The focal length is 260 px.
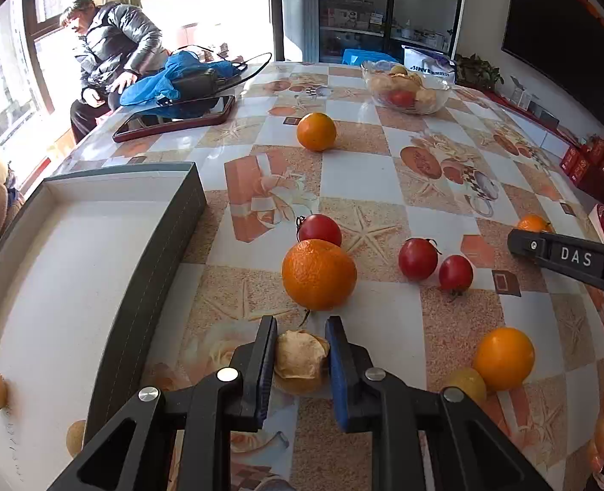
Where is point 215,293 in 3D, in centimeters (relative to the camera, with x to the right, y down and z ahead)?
(-4.7, 2.6, 13.6)

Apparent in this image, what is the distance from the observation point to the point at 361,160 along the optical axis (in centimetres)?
21.4

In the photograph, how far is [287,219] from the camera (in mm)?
170

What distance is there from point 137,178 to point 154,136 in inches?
5.02

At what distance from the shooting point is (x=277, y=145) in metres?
0.23

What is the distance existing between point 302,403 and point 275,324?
39 millimetres

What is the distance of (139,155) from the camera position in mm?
230

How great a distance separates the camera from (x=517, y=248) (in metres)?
0.15

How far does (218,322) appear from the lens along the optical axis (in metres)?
0.13

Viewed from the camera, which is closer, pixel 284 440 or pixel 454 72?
pixel 284 440

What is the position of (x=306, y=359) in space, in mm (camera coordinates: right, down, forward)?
(2, 46, 99)

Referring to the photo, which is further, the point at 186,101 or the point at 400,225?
the point at 186,101

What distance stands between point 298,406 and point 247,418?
49 mm

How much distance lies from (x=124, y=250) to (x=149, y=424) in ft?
0.46

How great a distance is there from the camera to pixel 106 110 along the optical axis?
101.1 centimetres

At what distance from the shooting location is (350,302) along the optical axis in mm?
135

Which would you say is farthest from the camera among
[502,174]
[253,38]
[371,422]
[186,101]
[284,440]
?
[253,38]

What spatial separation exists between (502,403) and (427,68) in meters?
1.68

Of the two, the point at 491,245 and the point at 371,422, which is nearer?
the point at 371,422

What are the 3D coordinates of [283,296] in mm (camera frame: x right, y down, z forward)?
(-10, 27, 137)

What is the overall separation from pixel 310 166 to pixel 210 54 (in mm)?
1080

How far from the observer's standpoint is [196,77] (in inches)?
11.44

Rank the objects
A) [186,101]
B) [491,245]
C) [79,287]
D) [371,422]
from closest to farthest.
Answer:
[371,422]
[79,287]
[491,245]
[186,101]
